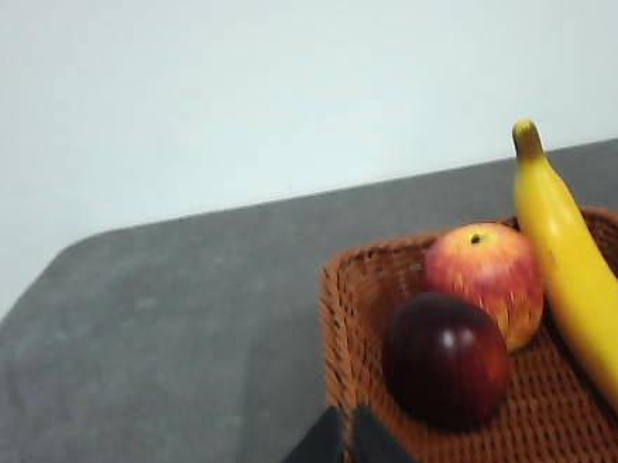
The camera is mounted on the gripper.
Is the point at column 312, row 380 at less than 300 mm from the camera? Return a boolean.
false
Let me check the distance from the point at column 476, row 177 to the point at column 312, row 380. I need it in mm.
382 mm
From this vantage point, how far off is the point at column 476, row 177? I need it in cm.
70 cm
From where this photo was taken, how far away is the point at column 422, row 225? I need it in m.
0.60 m
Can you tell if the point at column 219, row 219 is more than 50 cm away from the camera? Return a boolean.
true
